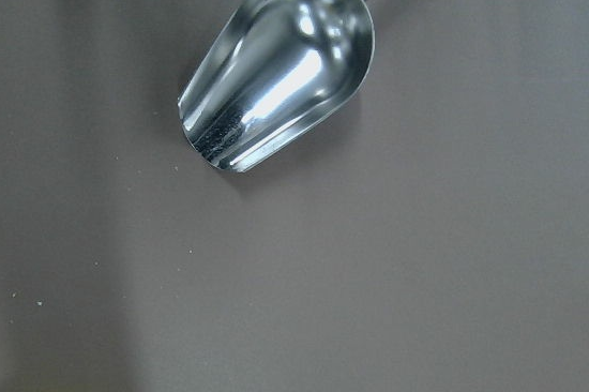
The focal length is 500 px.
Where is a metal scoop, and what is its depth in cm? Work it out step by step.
Position in the image: (277, 79)
Opposite edges: (228, 21), (326, 119)
Apparent size = sqrt((326 - 228)^2 + (119 - 21)^2) = 139 px
Physical size: about 9.4 cm
Depth = focal length * physical size / apparent size = 500 * 9.4 / 139 = 33.8 cm
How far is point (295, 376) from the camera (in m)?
0.38
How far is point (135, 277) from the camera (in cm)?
37.1
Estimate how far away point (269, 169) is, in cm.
37.2
